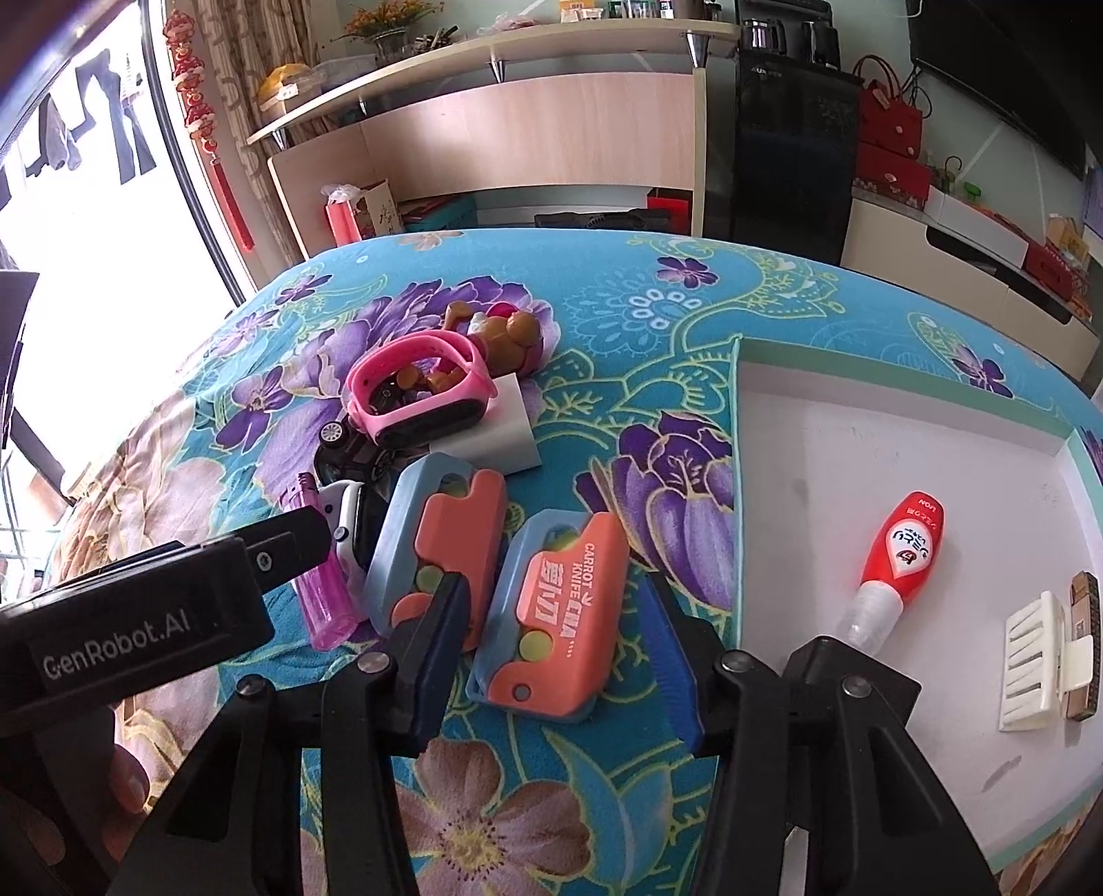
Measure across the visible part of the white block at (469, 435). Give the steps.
True span ≈ 4.1 cm
Endpoints: (429, 447), (527, 419)
Apparent span = √((527 - 429)² + (447 - 419)²) = 102 px
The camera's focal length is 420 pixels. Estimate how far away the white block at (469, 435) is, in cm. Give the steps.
Depth = focal length × true span / apparent span = 420 × 4.1 / 102 = 16.9 cm
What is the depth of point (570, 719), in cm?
10.7
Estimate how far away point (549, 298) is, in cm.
26.2
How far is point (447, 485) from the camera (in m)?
0.152
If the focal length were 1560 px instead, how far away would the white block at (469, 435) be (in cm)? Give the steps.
Depth = focal length × true span / apparent span = 1560 × 4.1 / 102 = 62.7 cm
